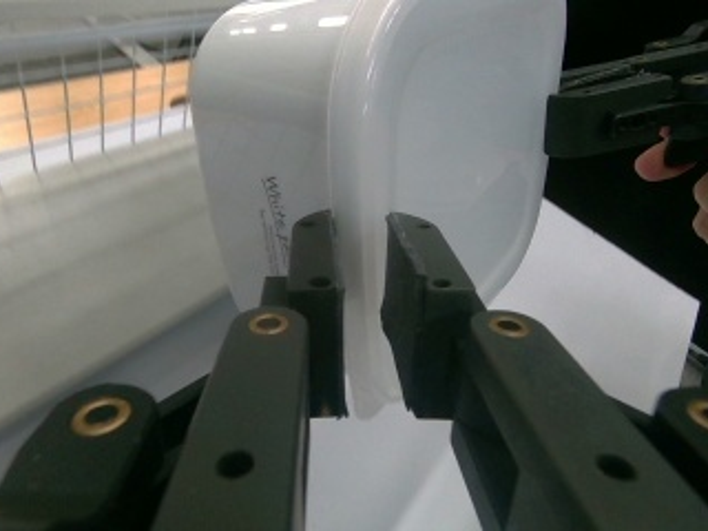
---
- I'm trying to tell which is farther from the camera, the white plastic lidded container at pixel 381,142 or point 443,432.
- point 443,432
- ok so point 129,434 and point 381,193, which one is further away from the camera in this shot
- point 381,193
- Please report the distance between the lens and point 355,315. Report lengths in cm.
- 12.8 centimeters
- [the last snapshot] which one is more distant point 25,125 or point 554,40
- point 25,125
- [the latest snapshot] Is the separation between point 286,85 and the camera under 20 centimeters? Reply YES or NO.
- YES
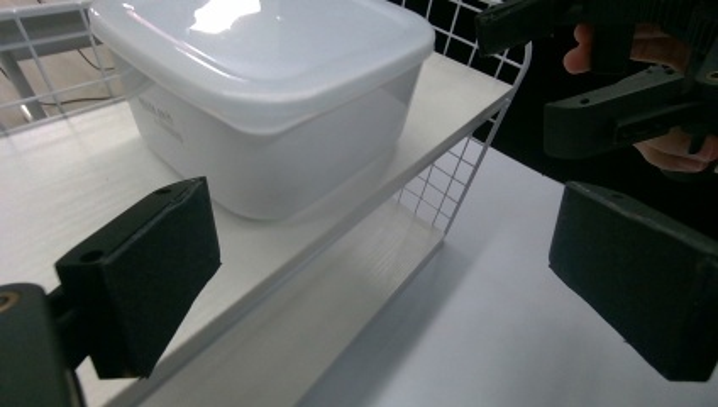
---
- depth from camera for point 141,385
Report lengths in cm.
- 11.4 centimeters
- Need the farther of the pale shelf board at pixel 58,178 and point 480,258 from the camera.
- point 480,258
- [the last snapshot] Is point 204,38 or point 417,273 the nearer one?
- point 204,38
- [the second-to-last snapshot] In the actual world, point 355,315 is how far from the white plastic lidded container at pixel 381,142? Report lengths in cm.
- 4.5 centimeters
